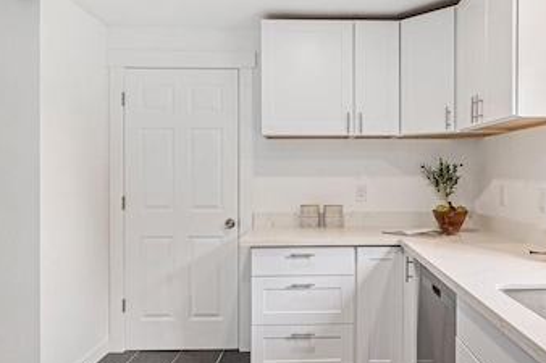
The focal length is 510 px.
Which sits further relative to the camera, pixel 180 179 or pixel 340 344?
pixel 180 179

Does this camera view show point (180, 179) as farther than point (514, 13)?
Yes

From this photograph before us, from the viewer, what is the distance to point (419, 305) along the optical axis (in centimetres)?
257

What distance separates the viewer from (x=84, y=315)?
3455 millimetres

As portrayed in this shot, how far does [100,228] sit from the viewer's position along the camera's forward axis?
12.1 feet

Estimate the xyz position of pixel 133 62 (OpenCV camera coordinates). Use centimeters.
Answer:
(-97, -85, 377)

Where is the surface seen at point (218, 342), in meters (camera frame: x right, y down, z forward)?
(-0.37, 1.15, 3.75)

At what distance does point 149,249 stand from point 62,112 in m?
1.16

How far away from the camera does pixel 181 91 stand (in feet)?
12.4

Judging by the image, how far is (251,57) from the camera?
3.71 meters

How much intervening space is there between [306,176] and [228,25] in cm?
120

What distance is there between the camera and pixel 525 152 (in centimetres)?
264

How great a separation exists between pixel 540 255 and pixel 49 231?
8.37 feet

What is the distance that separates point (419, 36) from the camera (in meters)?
3.10

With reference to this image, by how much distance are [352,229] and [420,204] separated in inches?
21.7

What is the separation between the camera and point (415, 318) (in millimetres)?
2637

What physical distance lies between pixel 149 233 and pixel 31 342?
109cm

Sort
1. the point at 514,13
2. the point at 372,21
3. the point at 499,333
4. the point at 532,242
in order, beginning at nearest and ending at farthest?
the point at 499,333 → the point at 514,13 → the point at 532,242 → the point at 372,21

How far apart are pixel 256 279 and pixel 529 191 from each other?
159 centimetres

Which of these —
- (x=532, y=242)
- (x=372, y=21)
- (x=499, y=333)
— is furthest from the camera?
(x=372, y=21)

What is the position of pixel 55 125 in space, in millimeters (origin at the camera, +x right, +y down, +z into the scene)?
(-1221, -324, 3085)

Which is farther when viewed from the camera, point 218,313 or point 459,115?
point 218,313

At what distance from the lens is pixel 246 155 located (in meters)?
3.72
